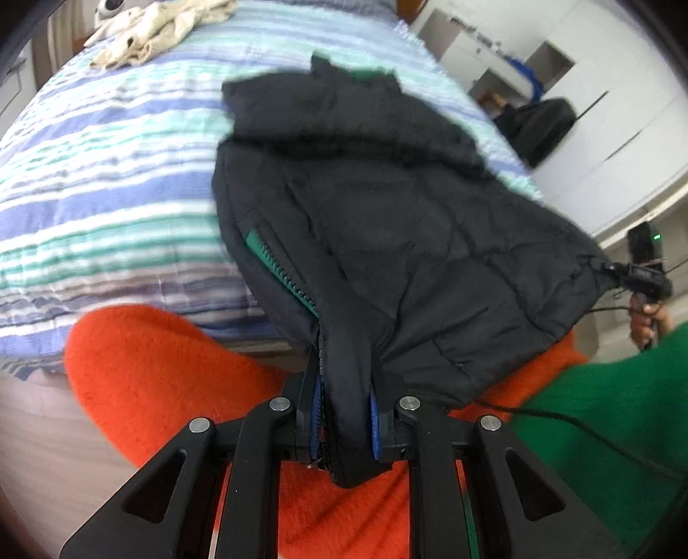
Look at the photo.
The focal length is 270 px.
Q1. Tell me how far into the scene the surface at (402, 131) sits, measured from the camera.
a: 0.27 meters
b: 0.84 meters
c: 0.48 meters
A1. a

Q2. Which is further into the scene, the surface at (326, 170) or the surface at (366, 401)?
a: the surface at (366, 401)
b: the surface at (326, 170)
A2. b

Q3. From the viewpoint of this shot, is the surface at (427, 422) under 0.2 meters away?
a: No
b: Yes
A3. b

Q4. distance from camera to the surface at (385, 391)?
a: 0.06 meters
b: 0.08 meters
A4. b

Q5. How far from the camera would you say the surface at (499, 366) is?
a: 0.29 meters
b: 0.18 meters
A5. b

